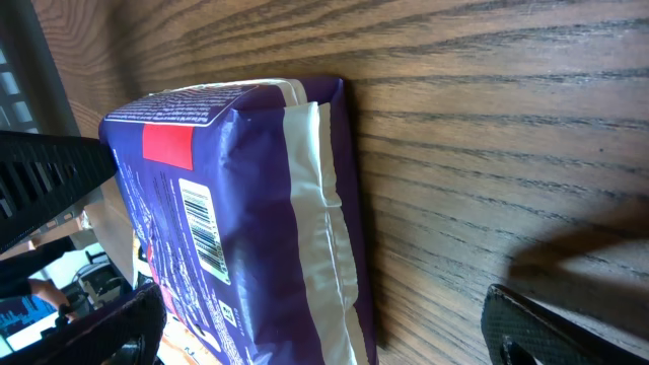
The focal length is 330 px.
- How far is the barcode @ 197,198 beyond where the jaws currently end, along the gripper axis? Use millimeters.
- Something like 16 mm.
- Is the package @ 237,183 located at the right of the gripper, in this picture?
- no
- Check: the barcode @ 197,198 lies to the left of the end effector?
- yes
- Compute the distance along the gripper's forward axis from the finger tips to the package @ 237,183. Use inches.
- I'd say 0.3 in.
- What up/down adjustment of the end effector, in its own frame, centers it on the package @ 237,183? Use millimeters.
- Shift 34 mm up.
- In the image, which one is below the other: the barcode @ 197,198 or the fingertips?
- The fingertips appear below the barcode @ 197,198 in the image.
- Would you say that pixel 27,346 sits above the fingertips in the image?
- No.
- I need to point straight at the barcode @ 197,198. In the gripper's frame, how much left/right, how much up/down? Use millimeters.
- It's 38 mm left and 25 mm up.
